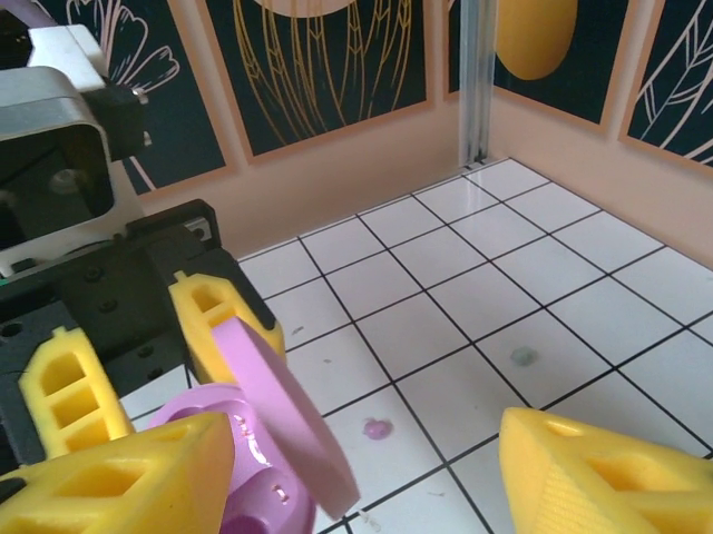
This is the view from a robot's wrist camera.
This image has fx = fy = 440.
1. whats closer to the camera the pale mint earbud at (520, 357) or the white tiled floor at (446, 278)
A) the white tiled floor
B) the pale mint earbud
B)
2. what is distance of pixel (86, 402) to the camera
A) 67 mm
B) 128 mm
B)
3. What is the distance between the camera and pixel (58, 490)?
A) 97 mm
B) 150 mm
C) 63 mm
C)
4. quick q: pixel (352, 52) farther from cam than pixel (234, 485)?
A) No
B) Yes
B)
